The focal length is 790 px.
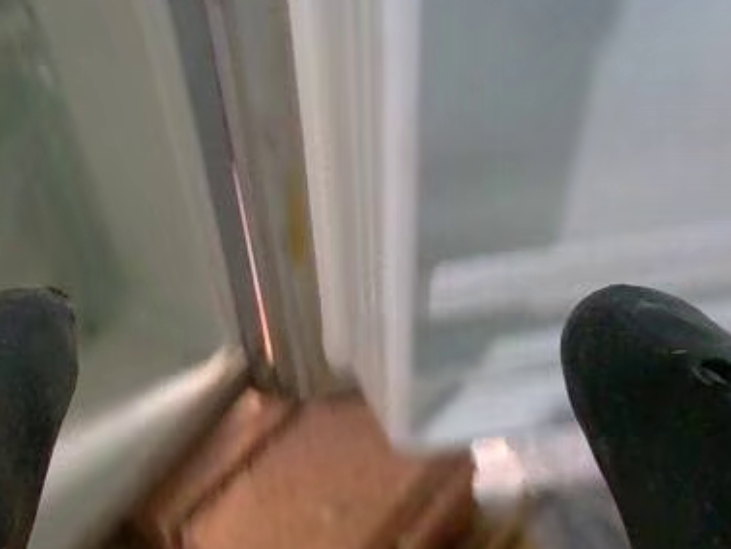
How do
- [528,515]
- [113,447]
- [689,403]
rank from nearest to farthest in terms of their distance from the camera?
1. [689,403]
2. [113,447]
3. [528,515]

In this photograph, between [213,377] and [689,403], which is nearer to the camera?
[689,403]

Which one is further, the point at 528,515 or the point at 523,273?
the point at 528,515

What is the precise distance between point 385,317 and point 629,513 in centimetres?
24.4

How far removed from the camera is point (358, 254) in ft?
1.125

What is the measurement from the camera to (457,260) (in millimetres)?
330

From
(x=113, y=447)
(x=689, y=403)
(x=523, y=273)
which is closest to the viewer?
(x=689, y=403)

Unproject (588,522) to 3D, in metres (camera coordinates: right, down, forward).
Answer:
(0.188, 0.212, 0.690)

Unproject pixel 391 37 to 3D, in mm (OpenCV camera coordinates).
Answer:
(7, -72, 240)

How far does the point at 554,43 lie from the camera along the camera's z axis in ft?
1.120

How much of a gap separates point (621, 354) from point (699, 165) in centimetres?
34.8

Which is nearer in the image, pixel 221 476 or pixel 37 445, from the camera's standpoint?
pixel 37 445

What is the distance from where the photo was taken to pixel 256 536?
469mm

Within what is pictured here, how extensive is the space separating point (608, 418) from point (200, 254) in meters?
0.369

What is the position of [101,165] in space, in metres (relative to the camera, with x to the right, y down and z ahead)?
(-0.149, -0.062, 0.427)

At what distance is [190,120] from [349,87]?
118 mm

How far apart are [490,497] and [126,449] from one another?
36.3cm

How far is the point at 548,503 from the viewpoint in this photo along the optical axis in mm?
701

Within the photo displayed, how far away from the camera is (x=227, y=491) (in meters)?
0.487

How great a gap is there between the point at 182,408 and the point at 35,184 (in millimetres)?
163

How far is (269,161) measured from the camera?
0.365 m

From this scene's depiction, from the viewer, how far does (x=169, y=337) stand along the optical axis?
0.502 meters

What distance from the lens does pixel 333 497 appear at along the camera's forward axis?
1.599 ft
